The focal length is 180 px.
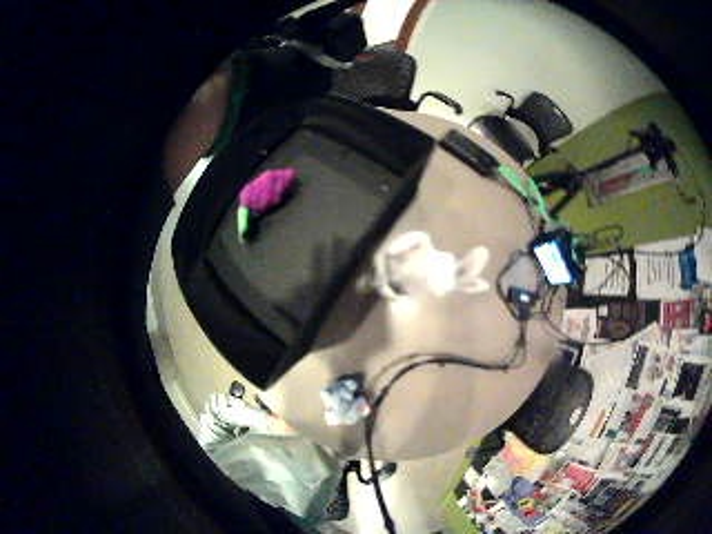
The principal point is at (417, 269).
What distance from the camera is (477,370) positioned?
34.5 cm

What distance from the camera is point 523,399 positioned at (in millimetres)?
373

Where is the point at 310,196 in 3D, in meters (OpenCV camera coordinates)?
(-0.206, -0.139, 0.294)

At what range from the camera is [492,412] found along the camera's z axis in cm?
33.9

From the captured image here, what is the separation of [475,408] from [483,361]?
124 millimetres

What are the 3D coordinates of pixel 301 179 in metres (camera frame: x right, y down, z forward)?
(-0.238, -0.185, 0.293)

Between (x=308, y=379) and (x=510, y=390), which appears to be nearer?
(x=308, y=379)

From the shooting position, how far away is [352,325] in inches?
11.64

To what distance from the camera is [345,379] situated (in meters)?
0.272

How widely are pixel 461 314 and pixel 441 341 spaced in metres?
0.067

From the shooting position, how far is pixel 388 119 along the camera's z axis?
0.789 ft

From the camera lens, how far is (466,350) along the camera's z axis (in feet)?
1.127

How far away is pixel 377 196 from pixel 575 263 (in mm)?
476

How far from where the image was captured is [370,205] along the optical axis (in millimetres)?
321

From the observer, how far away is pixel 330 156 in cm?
31.5

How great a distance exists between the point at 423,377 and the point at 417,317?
0.404ft

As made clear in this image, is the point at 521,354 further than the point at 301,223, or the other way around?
the point at 521,354

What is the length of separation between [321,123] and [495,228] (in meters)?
0.485

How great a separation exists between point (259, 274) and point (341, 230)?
18.0 cm

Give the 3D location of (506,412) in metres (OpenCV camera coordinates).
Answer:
(0.242, 0.391, 0.351)
